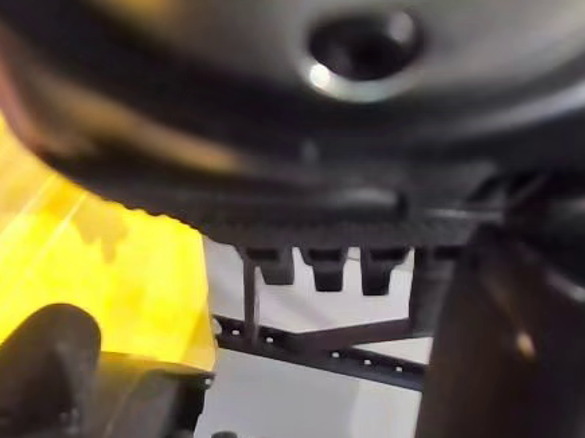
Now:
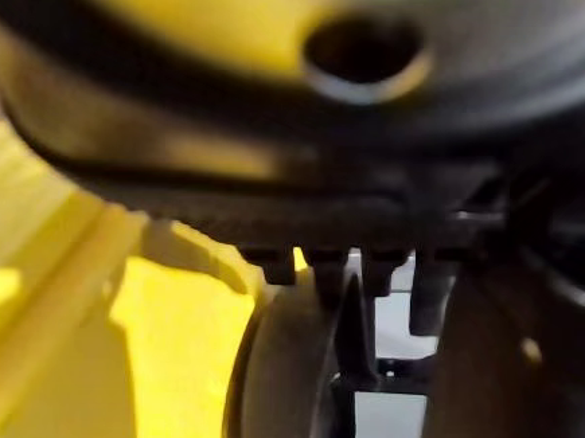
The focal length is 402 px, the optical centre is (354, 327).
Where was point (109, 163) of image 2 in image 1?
on the gripper
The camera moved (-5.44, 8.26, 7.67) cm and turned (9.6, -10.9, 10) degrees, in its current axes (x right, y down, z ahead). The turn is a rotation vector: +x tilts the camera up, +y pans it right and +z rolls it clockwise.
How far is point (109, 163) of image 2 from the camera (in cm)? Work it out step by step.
Match in image 1: it moves with the camera, so can't triangulate
Depth by eye: about 5.0 cm
